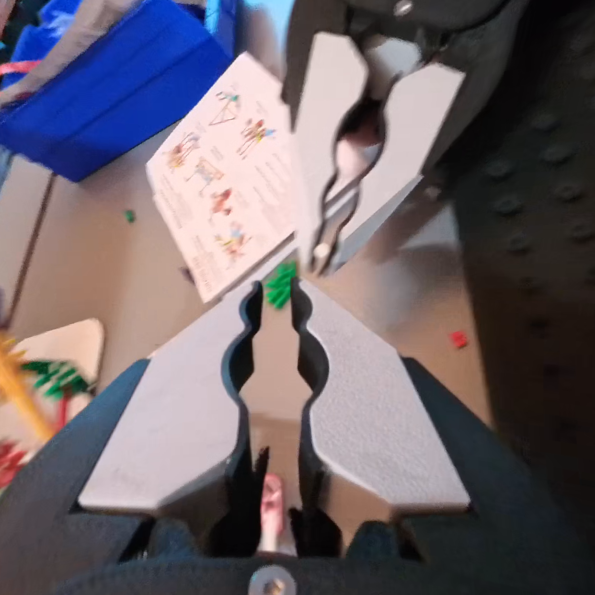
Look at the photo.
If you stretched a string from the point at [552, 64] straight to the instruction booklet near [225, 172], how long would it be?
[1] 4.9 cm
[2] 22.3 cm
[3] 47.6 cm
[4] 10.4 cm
2
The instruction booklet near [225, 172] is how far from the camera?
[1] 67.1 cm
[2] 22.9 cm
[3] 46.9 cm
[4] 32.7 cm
4
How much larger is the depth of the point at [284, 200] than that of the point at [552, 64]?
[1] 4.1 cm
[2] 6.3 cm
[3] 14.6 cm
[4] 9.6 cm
2
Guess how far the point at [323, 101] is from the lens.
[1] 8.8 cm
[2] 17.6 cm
2
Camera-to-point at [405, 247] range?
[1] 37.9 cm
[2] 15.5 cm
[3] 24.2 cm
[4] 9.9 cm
3
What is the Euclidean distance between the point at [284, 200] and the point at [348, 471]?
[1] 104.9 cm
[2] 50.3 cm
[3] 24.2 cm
3
